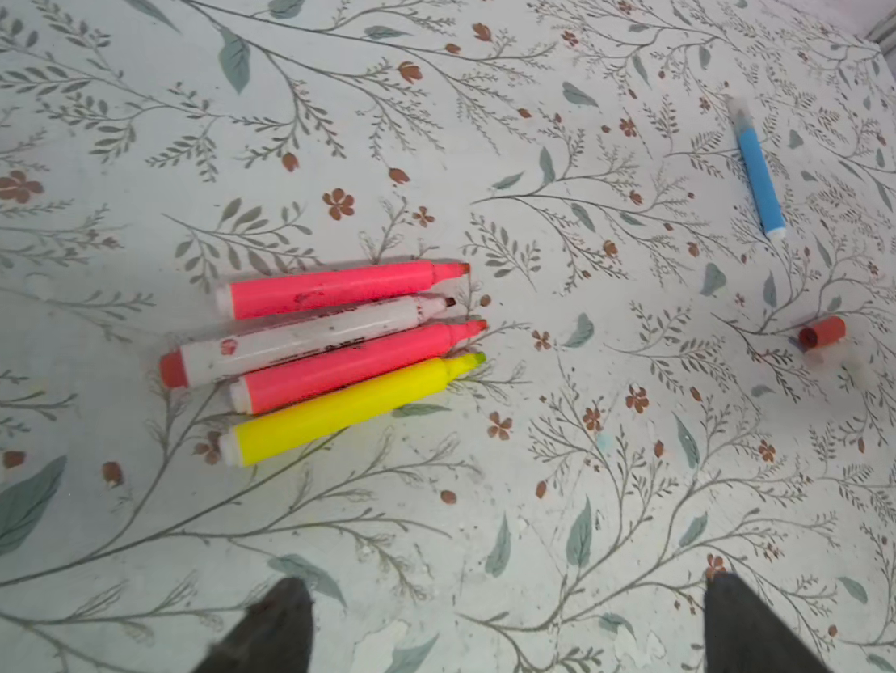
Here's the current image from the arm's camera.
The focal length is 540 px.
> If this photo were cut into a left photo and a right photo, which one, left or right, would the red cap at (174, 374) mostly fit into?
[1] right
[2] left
2
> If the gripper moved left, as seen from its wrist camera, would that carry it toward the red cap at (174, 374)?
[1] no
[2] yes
2
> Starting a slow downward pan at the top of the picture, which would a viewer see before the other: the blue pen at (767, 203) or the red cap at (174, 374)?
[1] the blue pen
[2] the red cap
1
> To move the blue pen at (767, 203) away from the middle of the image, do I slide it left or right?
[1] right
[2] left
1
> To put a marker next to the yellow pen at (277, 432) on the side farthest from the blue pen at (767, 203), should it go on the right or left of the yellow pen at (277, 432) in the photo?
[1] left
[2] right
1
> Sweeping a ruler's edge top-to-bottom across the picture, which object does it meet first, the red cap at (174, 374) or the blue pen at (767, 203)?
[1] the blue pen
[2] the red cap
1
